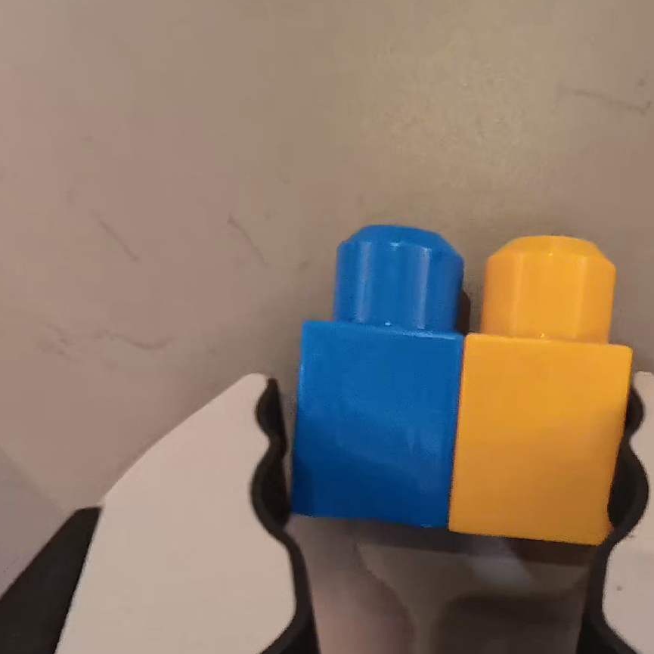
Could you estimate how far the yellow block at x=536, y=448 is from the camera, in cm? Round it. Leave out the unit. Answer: 11
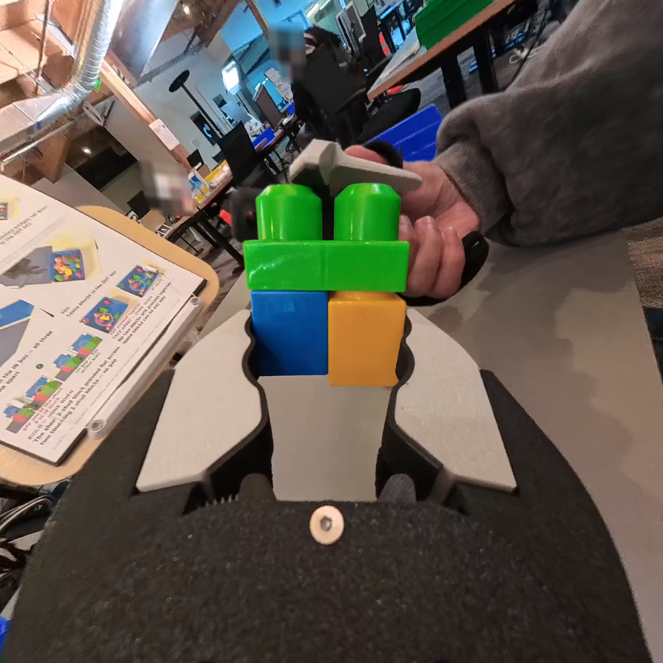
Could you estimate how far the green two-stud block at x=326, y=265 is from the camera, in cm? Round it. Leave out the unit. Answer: 10
